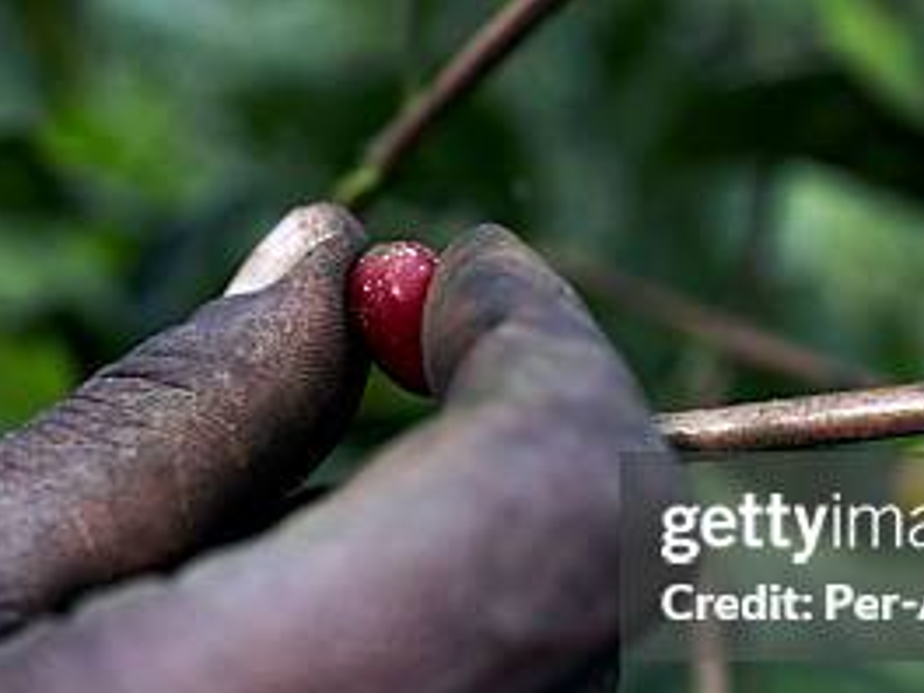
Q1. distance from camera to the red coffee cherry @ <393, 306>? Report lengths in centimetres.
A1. 36.0 cm

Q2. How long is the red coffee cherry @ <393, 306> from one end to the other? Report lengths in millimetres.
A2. 14 mm

